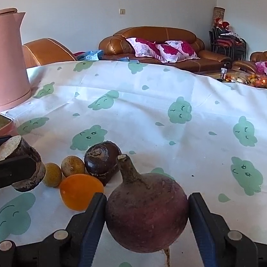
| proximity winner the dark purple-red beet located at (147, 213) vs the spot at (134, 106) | The dark purple-red beet located at (147, 213). |
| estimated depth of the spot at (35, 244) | 7.0cm. |
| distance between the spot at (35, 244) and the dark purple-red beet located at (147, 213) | 5.6cm. |
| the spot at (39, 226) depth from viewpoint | 15.3cm. |
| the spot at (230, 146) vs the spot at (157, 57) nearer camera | The spot at (230, 146). |
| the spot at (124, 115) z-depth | 33.0cm. |
